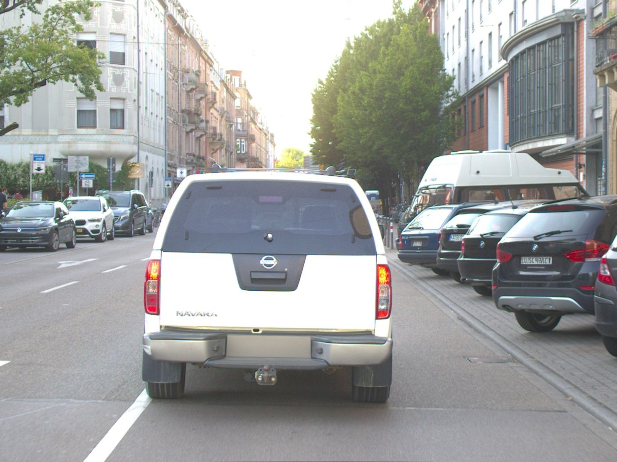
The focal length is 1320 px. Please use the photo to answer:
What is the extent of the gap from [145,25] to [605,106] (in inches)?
1542

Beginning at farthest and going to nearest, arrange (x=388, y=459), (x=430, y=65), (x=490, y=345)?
(x=430, y=65), (x=490, y=345), (x=388, y=459)

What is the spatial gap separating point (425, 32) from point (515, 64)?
1669cm

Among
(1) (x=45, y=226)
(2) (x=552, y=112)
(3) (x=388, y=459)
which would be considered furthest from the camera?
(2) (x=552, y=112)

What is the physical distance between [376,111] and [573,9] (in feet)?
88.2

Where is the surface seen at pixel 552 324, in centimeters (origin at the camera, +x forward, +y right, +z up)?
(1530, 283, -108)

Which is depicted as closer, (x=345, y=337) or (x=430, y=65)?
(x=345, y=337)

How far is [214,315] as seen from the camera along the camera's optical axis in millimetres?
8814

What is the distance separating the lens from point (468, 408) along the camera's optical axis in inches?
399

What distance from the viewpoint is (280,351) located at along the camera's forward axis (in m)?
8.83

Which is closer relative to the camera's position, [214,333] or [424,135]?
[214,333]

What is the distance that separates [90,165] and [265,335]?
2199 inches

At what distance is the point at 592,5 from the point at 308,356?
121 ft

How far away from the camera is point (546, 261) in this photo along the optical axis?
47.3 feet

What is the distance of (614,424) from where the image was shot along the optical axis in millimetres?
9426

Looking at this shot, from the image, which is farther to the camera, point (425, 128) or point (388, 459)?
point (425, 128)

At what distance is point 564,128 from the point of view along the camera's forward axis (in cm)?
4529

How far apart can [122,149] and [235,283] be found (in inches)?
2636

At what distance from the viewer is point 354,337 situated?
29.2ft

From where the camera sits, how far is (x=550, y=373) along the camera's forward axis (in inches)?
482

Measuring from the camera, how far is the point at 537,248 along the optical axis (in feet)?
47.4

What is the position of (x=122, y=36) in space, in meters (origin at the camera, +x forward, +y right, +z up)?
(74.68, -10.50, 10.94)

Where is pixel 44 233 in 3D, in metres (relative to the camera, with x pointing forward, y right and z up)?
(37.52, -7.48, -0.08)
